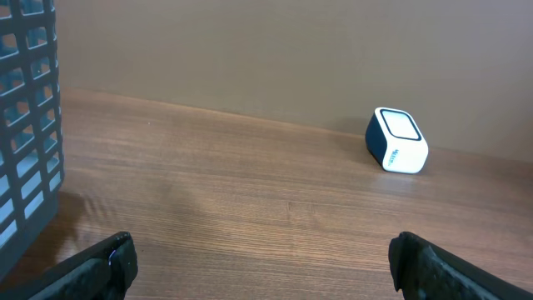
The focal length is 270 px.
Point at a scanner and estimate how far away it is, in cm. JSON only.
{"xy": [396, 139], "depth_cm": 50.3}
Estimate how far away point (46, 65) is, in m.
0.220
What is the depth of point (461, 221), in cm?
42.8
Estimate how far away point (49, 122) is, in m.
0.240
